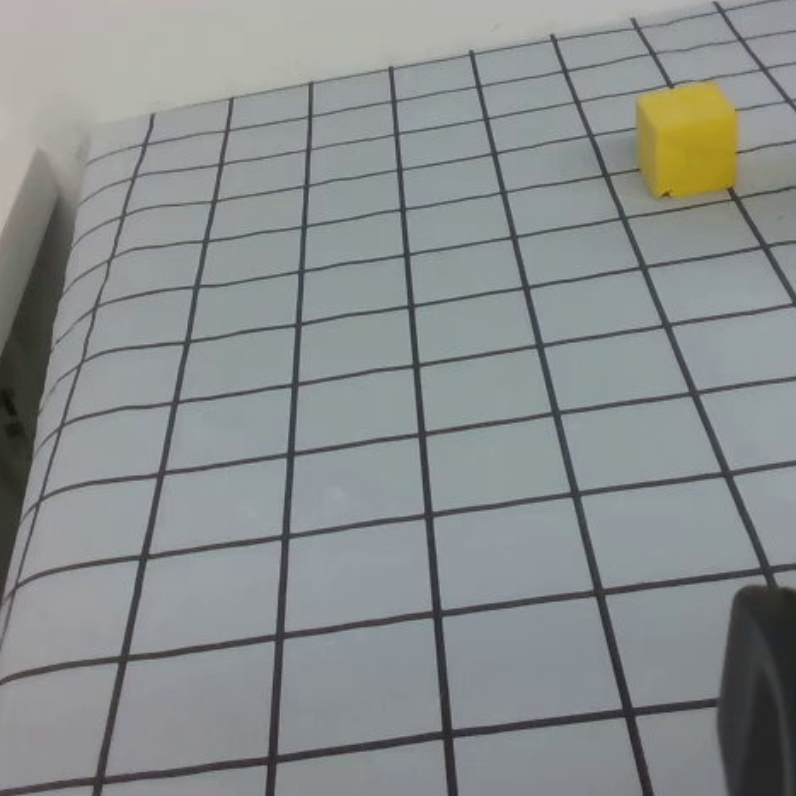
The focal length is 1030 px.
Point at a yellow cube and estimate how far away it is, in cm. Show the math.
Pixel: (689, 121)
Edges: (684, 87), (692, 194)
Apparent size = sqrt((692 - 684)**2 + (194 - 87)**2) = 107 px
Physical size ~ 4.8 cm
Distance = focal length * physical size / apparent size = 1030 * 4.8 / 107 = 46.2 cm
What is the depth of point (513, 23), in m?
0.65
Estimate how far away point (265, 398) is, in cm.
41.9
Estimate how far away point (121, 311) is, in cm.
48.7
